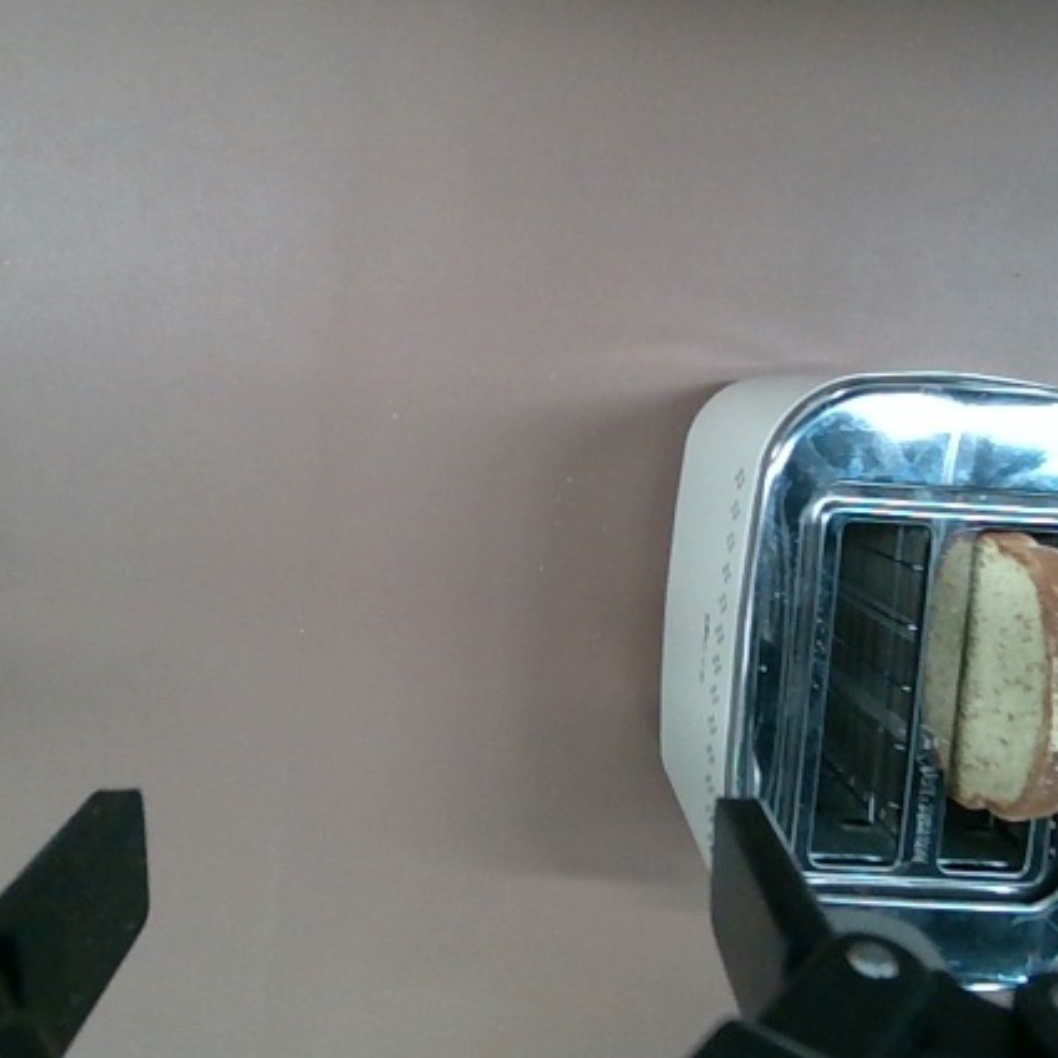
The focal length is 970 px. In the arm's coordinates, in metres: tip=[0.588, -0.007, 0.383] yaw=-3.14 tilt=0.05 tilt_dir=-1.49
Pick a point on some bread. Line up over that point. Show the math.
Bread: pixel (1011, 626)
Spot straight below the gripper: (479, 529)
Gap right in the image ≈ 0.199 m
Gap up in the image ≈ -0.012 m
Image right, in the arm's axes = (cos(yaw), sin(yaw)) = (cos(-3.14), sin(-3.14)) = (-1.000, -0.002)
Image up, in the arm's axes = (-sin(yaw), cos(yaw)) = (0.002, -1.000)
Move = gap right * image right + gap up * image up = 0.199 * (-1.000, -0.002) + (-0.012) * (0.002, -1.000) = (-0.199, 0.012) m
Goal = tip + move = (0.588, -0.007) + (-0.199, 0.012) = (0.389, 0.005) m
Distance to move = sqrt((-0.199)^2 + 0.012^2) = 0.199 m
Already lined up (within 0.02 m)? 0.199 >= 0.02, so no
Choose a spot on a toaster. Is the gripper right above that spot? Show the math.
Toaster: pixel (830, 494)
Spot straight below the gripper: (479, 529)
Gap right in the image ≈ 0.137 m
Gap up in the image ≈ 0.036 m
Image right, in the arm's axes = (cos(yaw), sin(yaw)) = (cos(-3.14), sin(-3.14)) = (-1.000, -0.002)
Image up, in the arm's axes = (-sin(yaw), cos(yaw)) = (0.002, -1.000)
Move = gap right * image right + gap up * image up = 0.137 * (-1.000, -0.002) + 0.036 * (0.002, -1.000) = (-0.137, -0.036) m
Goal = tip + move = (0.588, -0.007) + (-0.137, -0.036) = (0.451, -0.043) m
Distance to move = sqrt((-0.137)^2 + (-0.036)^2) = 0.142 m
Lined up (within 0.02 m)? 0.142 >= 0.02, so no
